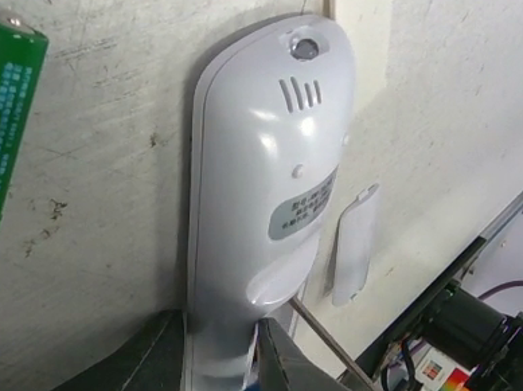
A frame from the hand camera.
Exercise: find the lateral displacement from the fingertips to the green battery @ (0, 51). Roughly is fine. Use a full sentence.
Answer:
The left/right gap between the gripper fingers and the green battery measures 1 inch to the left.
